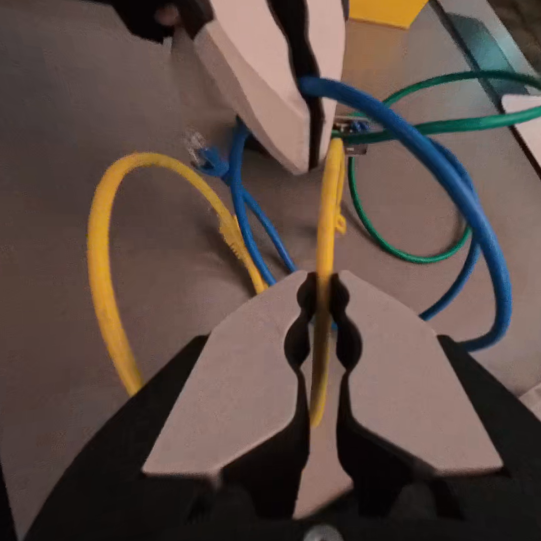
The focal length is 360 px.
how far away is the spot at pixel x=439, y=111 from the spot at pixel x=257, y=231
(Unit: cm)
30.9 cm
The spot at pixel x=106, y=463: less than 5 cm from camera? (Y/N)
N
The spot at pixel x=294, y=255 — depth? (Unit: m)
0.279 m
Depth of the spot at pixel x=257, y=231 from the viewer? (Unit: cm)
28.1 cm
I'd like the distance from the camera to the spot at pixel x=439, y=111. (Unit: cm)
42.8 cm
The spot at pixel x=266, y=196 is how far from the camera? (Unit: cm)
29.7 cm
